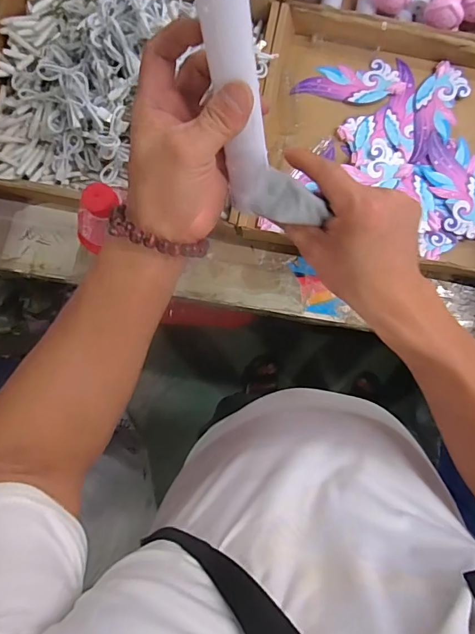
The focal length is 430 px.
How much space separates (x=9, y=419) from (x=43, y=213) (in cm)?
41.1

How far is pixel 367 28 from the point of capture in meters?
0.588

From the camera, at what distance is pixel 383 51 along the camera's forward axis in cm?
60.5

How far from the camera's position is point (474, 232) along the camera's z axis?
572mm

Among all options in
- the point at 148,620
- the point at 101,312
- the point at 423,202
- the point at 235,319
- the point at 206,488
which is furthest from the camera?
the point at 235,319

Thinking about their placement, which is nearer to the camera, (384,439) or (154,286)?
(154,286)

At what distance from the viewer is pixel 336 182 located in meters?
0.250

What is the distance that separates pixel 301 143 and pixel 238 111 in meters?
0.403

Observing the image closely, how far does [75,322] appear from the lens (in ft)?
1.020

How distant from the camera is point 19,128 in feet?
2.081

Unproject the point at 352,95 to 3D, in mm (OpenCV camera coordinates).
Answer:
(181, -344, 622)

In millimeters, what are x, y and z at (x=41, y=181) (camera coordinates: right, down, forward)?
(-259, -190, 627)

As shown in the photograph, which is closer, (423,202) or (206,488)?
(206,488)

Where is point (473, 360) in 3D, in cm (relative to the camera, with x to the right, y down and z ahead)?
(16.7, 2.9, 28.5)

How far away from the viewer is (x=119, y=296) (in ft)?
0.996

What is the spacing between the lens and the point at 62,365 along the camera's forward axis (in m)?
0.314

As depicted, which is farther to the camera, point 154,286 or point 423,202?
point 423,202

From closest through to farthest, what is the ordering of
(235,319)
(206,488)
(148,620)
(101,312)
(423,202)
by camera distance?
(148,620), (101,312), (206,488), (423,202), (235,319)

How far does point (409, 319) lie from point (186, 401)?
1.169 meters

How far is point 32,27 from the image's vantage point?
24.18 inches

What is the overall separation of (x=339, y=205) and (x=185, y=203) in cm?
9.5

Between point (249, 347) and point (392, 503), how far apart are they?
1.009m

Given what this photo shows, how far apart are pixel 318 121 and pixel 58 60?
354mm
